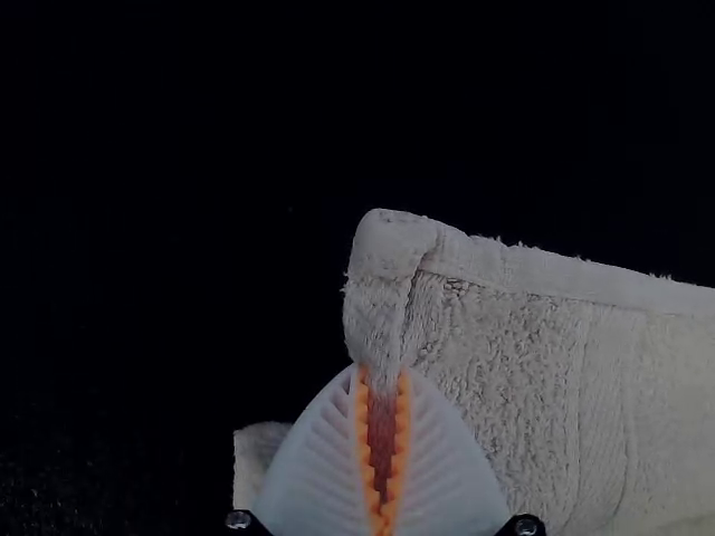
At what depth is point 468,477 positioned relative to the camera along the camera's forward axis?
9.9 cm

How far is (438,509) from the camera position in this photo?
94 mm

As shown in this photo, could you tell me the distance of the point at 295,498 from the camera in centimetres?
9.4

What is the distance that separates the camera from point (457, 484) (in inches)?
3.85

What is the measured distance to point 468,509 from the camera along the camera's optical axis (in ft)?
0.307

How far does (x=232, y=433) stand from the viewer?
181mm

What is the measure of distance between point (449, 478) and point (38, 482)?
142mm

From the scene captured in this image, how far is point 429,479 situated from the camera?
9.9 centimetres

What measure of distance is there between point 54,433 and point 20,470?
2.0cm

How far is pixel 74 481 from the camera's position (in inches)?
6.38

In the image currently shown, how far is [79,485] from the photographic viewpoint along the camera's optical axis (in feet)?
0.533

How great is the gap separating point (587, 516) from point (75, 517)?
0.516ft

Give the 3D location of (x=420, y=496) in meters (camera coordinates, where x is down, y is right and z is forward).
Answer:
(0.036, 0.005, 0.096)

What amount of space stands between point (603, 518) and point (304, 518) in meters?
0.104

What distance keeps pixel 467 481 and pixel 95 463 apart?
0.423ft

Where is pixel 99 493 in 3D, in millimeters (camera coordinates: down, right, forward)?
(68, -92, 164)

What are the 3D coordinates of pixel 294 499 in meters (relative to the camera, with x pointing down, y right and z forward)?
(0.036, -0.016, 0.095)
